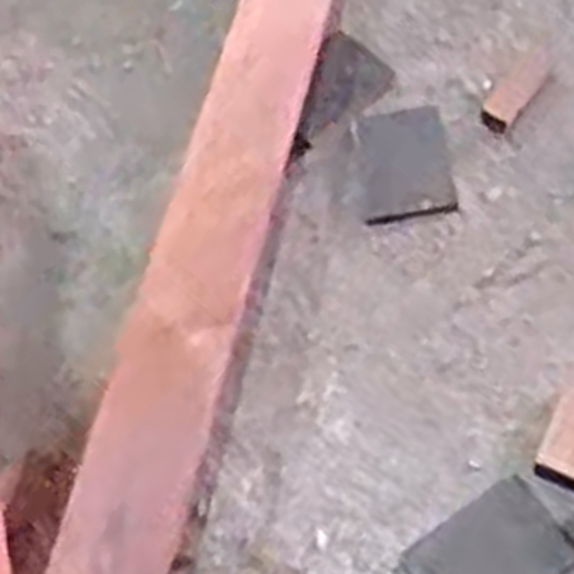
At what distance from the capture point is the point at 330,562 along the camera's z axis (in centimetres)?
44.6

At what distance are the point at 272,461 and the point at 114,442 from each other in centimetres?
6.0

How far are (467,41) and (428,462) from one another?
183 mm

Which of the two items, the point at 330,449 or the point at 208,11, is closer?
the point at 330,449

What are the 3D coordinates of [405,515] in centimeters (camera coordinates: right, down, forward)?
(4.0, 7.6, 45.0)

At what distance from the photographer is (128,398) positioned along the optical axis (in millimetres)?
441

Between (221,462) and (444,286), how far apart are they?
10.3cm

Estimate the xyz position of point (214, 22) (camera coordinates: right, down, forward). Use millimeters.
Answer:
(-31, -112, 557)

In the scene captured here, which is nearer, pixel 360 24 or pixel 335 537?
pixel 335 537

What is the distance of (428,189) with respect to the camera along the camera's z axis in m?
0.505

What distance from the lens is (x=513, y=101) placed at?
1.707ft

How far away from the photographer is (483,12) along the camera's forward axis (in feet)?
1.782

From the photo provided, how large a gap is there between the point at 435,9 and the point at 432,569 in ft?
0.778

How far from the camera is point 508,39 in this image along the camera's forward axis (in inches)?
21.12

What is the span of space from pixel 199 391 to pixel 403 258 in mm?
100

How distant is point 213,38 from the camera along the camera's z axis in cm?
55.1

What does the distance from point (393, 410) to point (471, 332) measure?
0.041 m

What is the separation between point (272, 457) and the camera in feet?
1.520

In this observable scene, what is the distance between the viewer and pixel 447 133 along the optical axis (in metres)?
0.517

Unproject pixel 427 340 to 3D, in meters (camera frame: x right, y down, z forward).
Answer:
(0.051, 0.019, 0.478)

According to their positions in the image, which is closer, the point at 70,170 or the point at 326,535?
the point at 326,535
